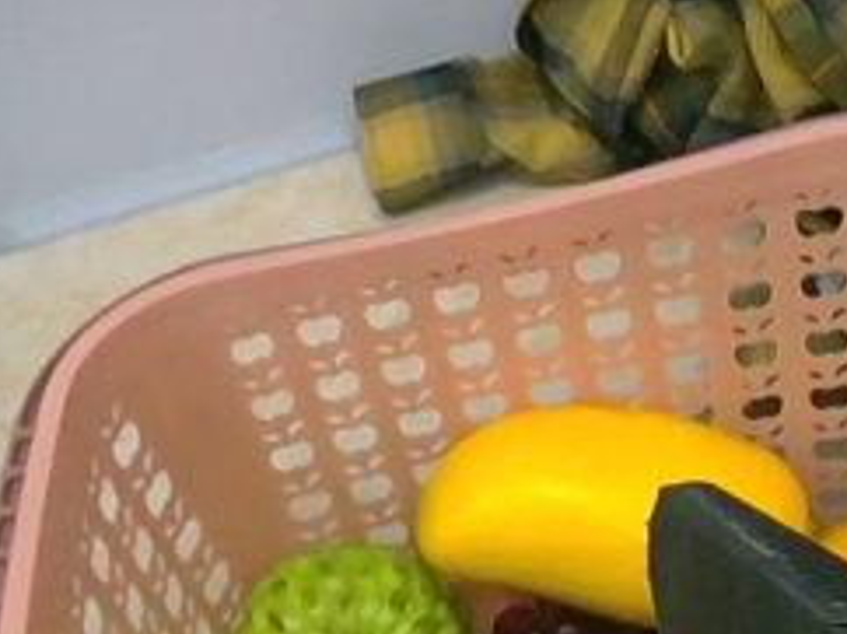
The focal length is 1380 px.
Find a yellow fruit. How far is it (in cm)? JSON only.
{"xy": [537, 502], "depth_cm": 41.6}
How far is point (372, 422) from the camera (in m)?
0.453
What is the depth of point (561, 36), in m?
0.694
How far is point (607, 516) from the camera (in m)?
0.413
